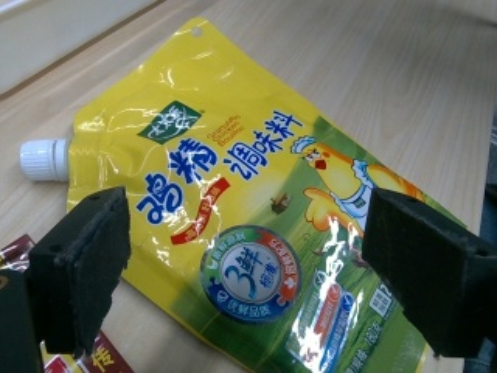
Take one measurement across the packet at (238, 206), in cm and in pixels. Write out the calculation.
Real size ≈ 20.1 cm
Endpoints: (99, 96), (421, 352)
Size in pixels = √((421 - 99)² + (352 - 96)²) = 411 px
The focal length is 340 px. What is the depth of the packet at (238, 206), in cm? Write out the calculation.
Depth = focal length × real size / size in pixels = 340 × 20.1 / 411 = 16.6 cm
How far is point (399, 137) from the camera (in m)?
0.228
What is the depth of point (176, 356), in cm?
14.1
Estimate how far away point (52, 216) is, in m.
0.163
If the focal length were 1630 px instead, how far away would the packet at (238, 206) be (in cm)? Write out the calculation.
Depth = focal length × real size / size in pixels = 1630 × 20.1 / 411 = 79.7 cm
